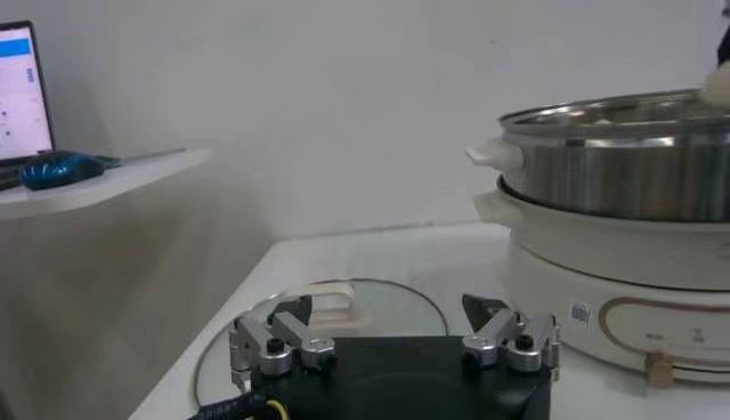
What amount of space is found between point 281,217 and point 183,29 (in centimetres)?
39.4

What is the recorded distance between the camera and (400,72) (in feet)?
2.216

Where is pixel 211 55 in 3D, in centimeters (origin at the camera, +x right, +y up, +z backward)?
(-29.4, 29.5, -69.6)

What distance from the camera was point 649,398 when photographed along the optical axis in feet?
0.993

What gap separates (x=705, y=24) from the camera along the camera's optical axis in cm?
60.9

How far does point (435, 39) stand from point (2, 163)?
2.551ft

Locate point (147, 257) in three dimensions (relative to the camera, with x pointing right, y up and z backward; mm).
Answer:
(-492, -97, -829)

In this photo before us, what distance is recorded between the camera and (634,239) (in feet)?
0.942

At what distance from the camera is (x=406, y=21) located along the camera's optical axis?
2.131ft

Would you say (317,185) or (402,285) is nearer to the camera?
(402,285)

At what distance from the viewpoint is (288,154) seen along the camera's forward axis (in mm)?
737

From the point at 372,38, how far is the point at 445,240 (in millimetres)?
382

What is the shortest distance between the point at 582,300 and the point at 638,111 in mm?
288

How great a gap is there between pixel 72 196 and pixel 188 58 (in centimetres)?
43.9

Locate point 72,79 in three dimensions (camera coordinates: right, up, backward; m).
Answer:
(-0.583, 0.264, -0.730)

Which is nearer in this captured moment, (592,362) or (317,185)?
(592,362)

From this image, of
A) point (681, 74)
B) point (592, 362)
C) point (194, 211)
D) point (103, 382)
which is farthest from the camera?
point (103, 382)

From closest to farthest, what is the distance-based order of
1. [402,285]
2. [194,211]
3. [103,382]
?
[402,285]
[194,211]
[103,382]

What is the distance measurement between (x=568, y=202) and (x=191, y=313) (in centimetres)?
83.2

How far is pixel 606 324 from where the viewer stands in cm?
32.1

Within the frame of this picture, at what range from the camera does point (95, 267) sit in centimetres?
84.6

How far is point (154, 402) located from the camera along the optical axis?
0.373 m

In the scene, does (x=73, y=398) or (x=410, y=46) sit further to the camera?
(x=73, y=398)
